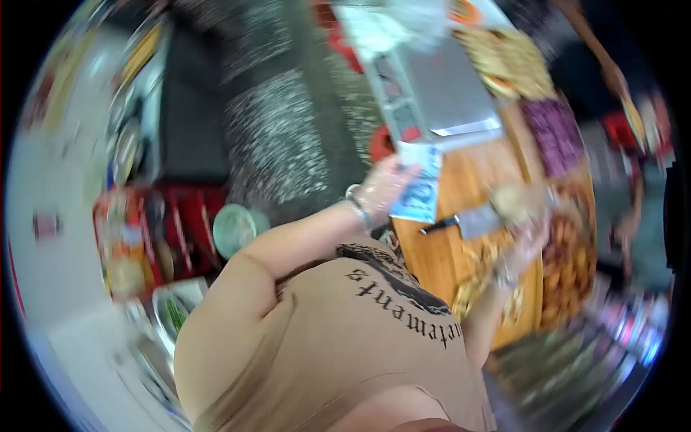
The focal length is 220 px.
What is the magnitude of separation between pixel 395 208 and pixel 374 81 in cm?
47.7

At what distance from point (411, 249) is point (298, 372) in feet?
1.80

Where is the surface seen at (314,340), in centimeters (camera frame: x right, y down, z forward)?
(-2.5, 9.7, 15.7)

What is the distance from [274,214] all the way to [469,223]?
1.26m

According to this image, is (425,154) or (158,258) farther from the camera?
(158,258)

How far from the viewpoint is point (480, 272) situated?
59.5cm

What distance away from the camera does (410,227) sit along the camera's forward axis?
615 millimetres

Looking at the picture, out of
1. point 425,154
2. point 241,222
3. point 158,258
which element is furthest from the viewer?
point 241,222

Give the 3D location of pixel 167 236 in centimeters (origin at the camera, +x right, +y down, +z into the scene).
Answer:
(-98.1, 9.4, 92.9)

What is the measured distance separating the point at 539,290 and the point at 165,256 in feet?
5.37

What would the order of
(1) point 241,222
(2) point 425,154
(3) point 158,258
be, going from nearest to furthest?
(2) point 425,154, (3) point 158,258, (1) point 241,222

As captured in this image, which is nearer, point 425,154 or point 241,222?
point 425,154

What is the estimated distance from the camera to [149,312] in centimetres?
65.6

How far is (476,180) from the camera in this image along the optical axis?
563 mm

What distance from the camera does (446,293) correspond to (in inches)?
24.68

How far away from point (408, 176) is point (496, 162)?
1.455 feet

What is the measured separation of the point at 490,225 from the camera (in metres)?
0.57

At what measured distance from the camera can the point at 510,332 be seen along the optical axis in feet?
1.86

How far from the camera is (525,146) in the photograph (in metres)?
0.51

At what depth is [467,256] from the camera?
609 millimetres

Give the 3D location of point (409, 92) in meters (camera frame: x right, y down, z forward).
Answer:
(0.183, -0.360, 0.533)

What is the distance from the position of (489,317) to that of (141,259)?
52.28 inches
